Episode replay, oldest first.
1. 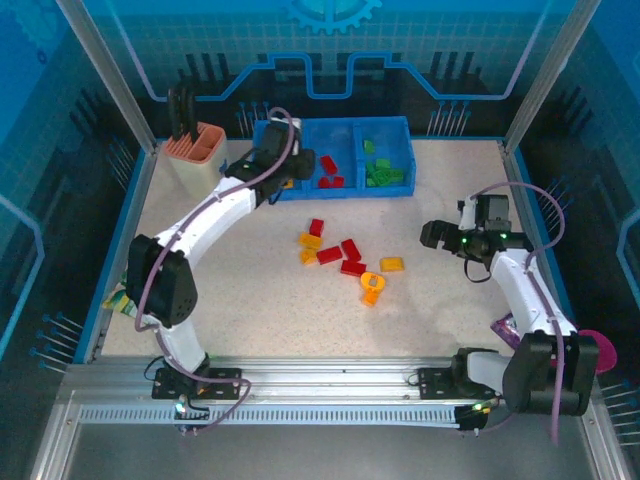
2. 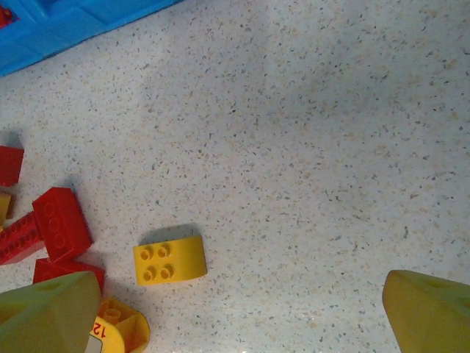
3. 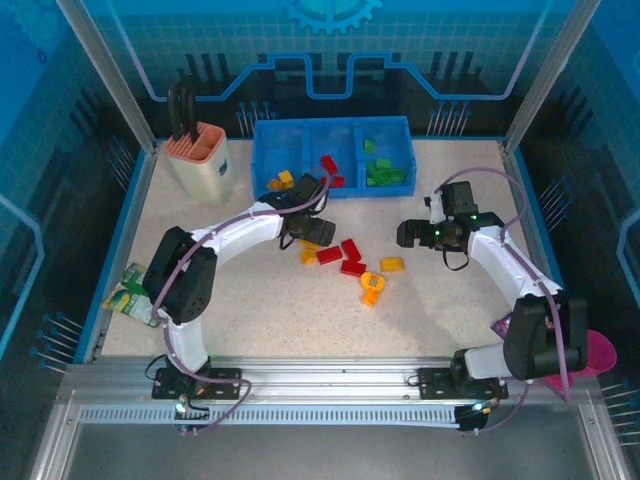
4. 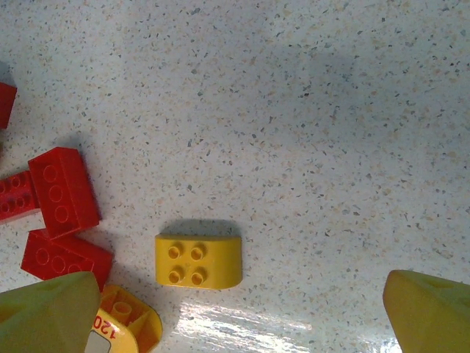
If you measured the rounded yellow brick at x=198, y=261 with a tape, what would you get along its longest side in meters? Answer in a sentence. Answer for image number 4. The overall length of the rounded yellow brick at x=198, y=261 works out to 0.059 m.
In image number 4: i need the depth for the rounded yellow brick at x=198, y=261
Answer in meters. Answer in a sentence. From the lens, the rounded yellow brick at x=198, y=261 is about 0.186 m away.
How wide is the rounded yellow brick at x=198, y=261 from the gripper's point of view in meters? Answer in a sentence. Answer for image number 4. The rounded yellow brick at x=198, y=261 is roughly 0.032 m across.
